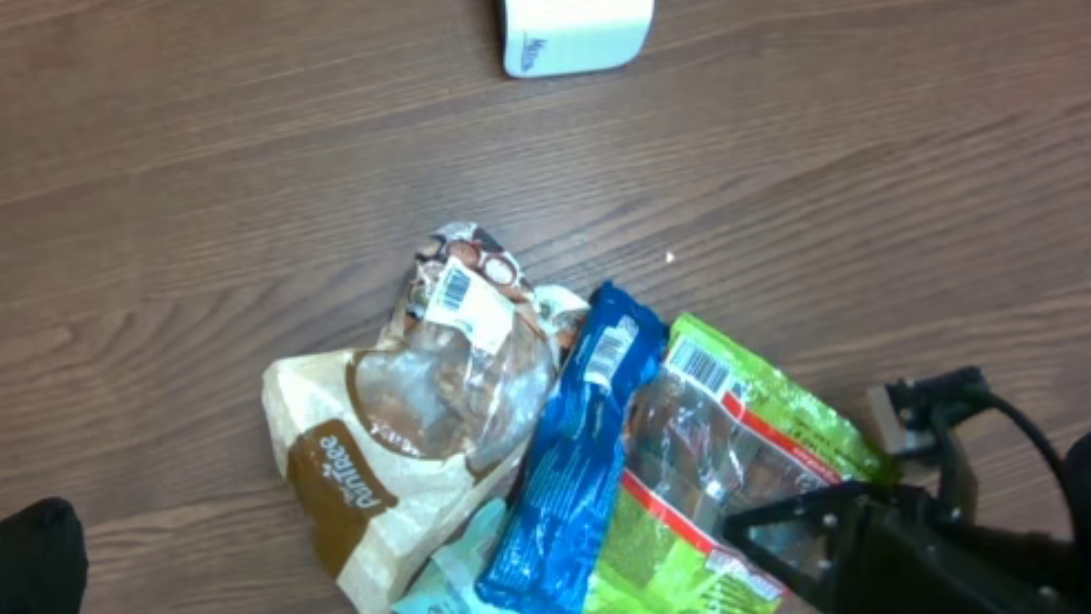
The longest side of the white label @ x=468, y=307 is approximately 51 millimetres.
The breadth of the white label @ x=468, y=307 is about 32 millimetres.
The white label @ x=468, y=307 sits 426 millimetres from the camera.
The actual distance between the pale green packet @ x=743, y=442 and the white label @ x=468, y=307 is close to 176 millimetres.
